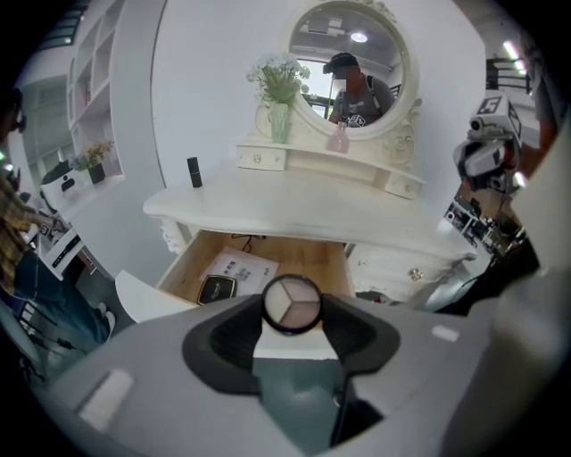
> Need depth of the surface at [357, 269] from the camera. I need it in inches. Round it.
approx. 12 in
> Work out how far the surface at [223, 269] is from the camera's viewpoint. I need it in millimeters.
approx. 289 mm
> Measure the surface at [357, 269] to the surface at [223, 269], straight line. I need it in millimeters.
approx. 315 mm
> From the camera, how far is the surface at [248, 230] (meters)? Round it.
approx. 0.22 m
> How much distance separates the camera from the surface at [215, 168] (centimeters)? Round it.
approx. 43 cm
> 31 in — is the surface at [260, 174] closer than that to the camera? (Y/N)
Y
